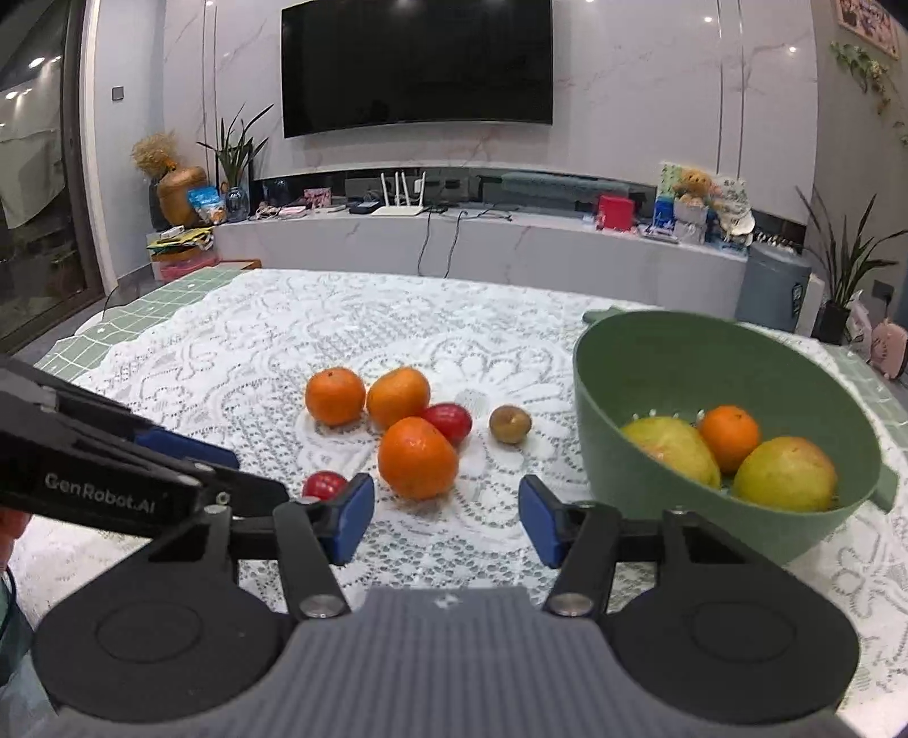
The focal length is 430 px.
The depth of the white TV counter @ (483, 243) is 154.6 cm.
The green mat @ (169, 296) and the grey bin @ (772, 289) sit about 161.4 cm from each other.
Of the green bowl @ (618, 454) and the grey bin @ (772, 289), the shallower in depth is the green bowl.
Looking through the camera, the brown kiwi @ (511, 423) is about 27.2 cm away.
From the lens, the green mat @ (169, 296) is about 59.0 cm away.
